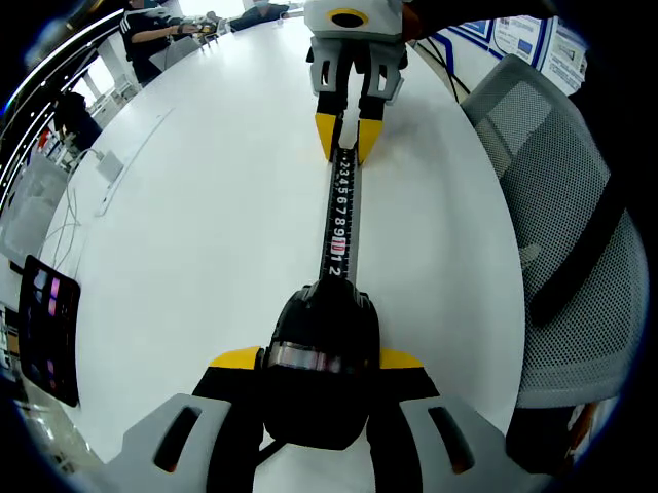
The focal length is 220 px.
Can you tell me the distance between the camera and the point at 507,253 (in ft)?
0.556

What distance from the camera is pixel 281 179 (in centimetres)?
20.9

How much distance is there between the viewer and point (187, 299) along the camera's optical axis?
0.167 m

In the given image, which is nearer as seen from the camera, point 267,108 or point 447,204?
point 447,204

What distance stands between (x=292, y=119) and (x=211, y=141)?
11.8 cm

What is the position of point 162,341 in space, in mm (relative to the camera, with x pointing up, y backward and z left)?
(-87, -151, 152)

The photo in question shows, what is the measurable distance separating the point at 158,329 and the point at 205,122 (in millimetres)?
312

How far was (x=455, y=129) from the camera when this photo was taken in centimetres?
23.4

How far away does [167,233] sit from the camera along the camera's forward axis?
195 mm

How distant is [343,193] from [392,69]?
0.131 m

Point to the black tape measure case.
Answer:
[320, 343]

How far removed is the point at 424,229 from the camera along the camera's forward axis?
0.602ft

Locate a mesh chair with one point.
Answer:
(560, 205)

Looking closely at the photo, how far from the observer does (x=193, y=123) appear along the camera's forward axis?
279 millimetres

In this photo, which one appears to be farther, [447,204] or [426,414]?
[447,204]

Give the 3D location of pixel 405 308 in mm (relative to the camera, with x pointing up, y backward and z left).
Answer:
(-47, -161, -66)

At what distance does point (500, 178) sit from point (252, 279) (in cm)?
33.9

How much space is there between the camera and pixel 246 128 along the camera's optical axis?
25.0 cm
